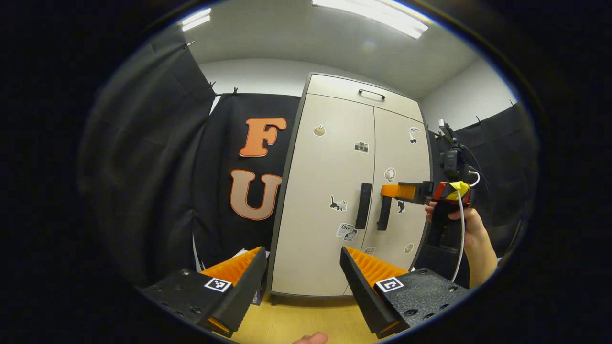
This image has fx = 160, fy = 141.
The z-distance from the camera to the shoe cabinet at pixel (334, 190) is 433 mm.
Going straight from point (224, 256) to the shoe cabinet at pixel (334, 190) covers 973 mm.
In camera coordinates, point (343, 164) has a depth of 448 mm.
